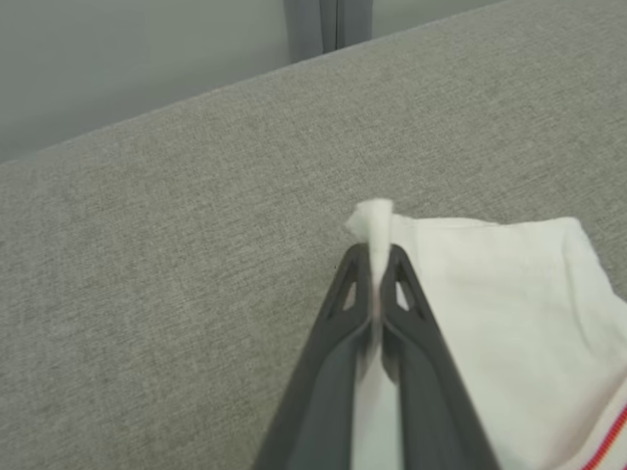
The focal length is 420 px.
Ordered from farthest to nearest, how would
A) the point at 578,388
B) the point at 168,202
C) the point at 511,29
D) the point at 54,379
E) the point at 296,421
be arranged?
the point at 511,29 → the point at 168,202 → the point at 54,379 → the point at 578,388 → the point at 296,421

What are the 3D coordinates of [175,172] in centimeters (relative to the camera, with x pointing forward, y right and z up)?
(17.9, -5.7, 2.6)

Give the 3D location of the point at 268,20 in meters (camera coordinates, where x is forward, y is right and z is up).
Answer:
(0.467, -0.050, 0.239)

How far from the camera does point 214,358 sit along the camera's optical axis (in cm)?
14.1

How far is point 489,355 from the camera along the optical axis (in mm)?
130

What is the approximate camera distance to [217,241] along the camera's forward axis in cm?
16.1

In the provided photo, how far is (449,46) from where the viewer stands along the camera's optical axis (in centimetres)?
20.9

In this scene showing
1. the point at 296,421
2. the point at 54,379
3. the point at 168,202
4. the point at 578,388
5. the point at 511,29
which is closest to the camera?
the point at 296,421

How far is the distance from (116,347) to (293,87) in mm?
134

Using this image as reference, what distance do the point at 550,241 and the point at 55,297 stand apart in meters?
0.178

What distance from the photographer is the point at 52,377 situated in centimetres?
14.3

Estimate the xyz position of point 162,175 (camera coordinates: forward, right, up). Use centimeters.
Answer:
(17.9, -6.2, 2.5)

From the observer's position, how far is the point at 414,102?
7.46 inches

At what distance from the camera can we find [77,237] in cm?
16.7

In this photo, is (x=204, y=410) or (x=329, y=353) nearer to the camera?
(x=329, y=353)

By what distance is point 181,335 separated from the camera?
5.72 inches

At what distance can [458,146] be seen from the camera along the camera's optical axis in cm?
17.4

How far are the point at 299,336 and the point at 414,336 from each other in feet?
0.233

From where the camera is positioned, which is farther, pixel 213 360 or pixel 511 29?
pixel 511 29

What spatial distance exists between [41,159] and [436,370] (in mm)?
196

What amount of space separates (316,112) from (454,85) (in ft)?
0.226

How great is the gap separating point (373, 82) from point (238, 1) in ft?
1.021

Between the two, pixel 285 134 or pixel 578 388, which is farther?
pixel 285 134
